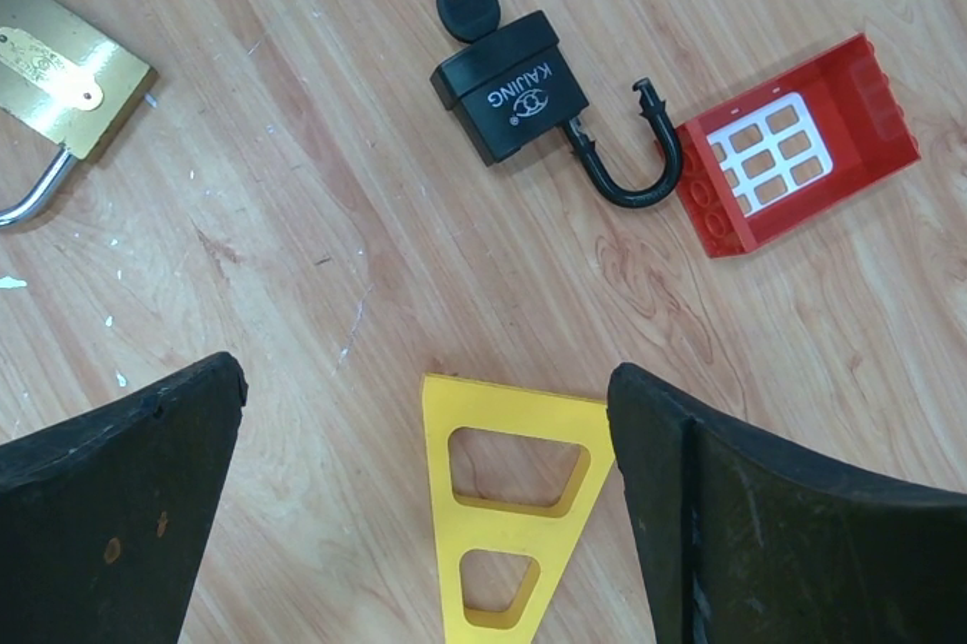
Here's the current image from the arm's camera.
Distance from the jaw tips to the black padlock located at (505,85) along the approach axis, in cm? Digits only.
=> 15.6
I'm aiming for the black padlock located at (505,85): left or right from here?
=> right
